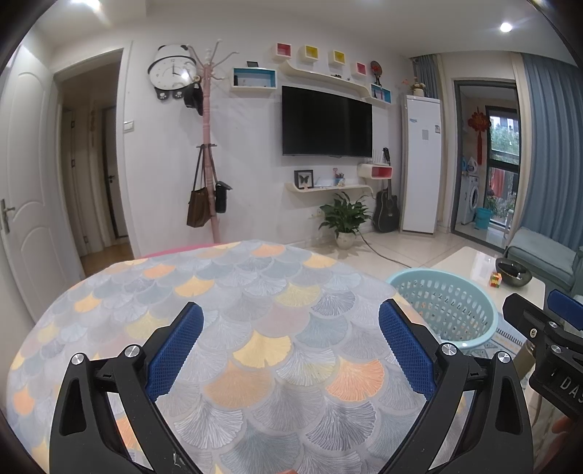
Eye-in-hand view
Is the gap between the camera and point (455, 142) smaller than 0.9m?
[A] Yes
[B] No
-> B
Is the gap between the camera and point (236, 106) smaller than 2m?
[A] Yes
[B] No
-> A
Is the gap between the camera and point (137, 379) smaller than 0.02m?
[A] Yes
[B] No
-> B
